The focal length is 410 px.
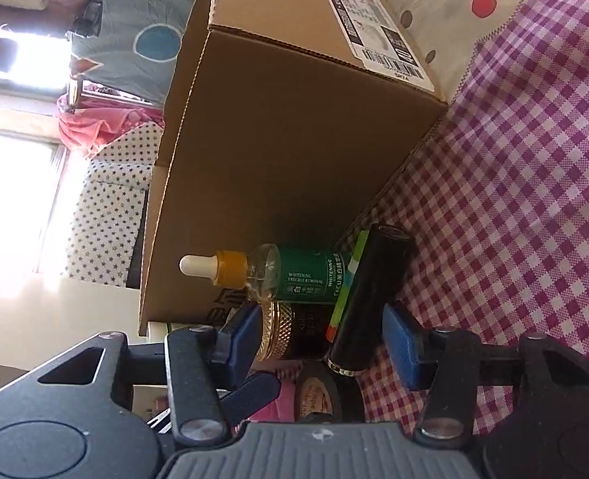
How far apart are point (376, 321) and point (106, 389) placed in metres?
0.140

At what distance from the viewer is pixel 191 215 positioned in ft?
0.673

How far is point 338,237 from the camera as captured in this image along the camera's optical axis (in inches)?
9.53

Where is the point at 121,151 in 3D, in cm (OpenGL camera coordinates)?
(-60.6, 29.8, -133.1)

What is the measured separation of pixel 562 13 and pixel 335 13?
105mm

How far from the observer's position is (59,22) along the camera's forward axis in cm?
91.9

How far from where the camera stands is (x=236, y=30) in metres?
0.129

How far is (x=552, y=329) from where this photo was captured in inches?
4.36

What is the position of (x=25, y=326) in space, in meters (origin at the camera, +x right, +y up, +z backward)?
(-0.691, -0.232, -0.882)

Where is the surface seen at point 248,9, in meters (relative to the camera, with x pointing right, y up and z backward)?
(-0.019, 0.088, -0.141)

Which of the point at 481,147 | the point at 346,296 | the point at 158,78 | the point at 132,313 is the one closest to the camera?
the point at 481,147

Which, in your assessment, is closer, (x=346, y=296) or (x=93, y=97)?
(x=346, y=296)

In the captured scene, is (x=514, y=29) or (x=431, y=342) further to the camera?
(x=514, y=29)

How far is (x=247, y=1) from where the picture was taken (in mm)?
145

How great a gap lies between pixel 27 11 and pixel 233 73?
114.4 cm

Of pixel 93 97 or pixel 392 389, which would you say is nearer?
pixel 392 389

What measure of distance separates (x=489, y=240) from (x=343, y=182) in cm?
8.2

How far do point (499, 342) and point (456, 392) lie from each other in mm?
78

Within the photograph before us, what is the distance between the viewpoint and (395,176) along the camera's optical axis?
0.655 ft

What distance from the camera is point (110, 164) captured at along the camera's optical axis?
1.264m

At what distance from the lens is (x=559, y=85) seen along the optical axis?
0.113 metres

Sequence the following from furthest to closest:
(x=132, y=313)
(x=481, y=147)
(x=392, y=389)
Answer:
(x=132, y=313) → (x=392, y=389) → (x=481, y=147)

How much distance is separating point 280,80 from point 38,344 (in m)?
1.024
